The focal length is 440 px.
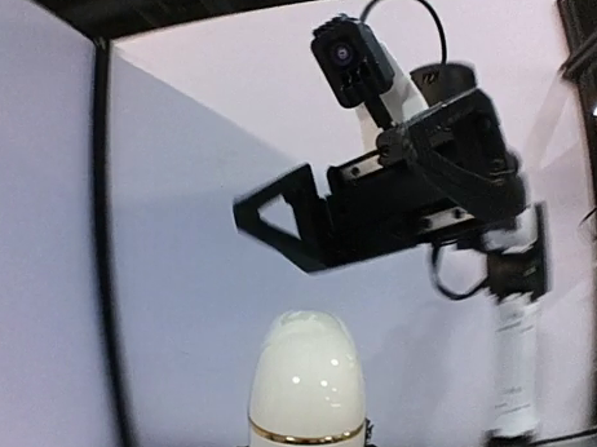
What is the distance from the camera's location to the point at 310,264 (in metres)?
0.259

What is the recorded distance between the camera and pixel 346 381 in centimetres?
7.9

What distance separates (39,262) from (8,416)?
0.283 meters

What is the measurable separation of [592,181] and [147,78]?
944 millimetres

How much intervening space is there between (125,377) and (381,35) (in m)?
0.903

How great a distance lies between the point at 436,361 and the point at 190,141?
2.121 feet

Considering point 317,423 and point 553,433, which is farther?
point 553,433

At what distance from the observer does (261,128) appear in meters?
0.846

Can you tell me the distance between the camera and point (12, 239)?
64.6 cm

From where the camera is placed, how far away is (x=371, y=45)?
24.7cm

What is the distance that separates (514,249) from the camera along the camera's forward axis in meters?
0.535

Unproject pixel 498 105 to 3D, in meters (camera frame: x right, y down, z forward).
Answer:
(0.387, -0.229, 0.780)

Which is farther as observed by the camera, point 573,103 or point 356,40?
point 573,103

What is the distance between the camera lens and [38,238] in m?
0.713

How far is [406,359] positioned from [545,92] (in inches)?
23.35

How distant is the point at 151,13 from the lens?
2.615 m

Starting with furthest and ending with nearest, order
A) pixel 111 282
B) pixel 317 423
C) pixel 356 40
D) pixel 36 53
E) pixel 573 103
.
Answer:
1. pixel 111 282
2. pixel 573 103
3. pixel 36 53
4. pixel 356 40
5. pixel 317 423

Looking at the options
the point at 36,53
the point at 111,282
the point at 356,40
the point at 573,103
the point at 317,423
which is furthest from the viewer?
the point at 111,282

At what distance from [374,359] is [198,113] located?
1.959 feet

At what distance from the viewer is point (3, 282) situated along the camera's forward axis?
24.24 inches

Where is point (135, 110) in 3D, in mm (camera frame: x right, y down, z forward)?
(-352, -245, 895)

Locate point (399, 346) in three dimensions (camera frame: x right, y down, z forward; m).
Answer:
(0.191, 0.231, 0.798)

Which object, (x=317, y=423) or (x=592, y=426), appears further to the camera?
(x=592, y=426)
